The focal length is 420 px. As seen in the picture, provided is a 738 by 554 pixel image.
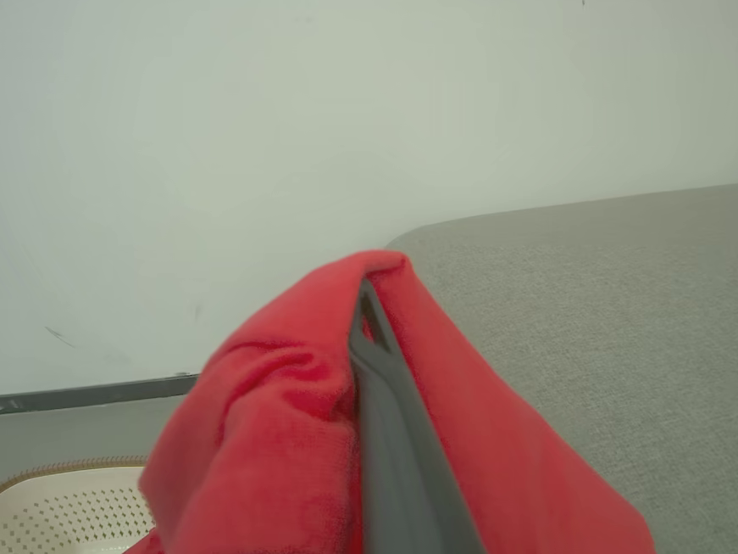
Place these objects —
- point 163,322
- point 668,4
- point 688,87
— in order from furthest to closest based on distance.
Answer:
1. point 163,322
2. point 688,87
3. point 668,4

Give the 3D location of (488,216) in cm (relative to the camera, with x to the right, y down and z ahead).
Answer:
(15.2, -7.8, 55.6)

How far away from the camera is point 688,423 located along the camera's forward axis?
0.832 feet

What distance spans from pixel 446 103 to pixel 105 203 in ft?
1.612

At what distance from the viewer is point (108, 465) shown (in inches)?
18.60

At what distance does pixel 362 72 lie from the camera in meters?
0.516

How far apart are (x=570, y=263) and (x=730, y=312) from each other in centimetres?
11.8

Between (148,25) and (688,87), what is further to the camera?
(688,87)

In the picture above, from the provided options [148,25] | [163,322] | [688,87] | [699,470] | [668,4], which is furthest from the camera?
[163,322]

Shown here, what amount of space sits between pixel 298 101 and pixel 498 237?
0.296 meters

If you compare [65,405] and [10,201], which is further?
[65,405]

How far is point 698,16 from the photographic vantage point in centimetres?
52.7

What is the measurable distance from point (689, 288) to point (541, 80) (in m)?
0.327

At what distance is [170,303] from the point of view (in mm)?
662

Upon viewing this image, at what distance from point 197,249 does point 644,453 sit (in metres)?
0.574

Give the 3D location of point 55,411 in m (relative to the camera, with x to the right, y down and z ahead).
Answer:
(-0.616, 0.266, 0.748)

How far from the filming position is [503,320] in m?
0.357

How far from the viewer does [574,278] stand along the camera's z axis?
15.02 inches

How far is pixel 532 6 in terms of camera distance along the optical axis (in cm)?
50.0

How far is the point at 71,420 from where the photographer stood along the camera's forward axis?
0.725 metres

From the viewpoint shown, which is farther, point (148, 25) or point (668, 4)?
point (668, 4)

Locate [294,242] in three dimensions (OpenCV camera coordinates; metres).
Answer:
(-0.113, -0.054, 0.630)

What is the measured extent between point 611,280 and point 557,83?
1.011ft
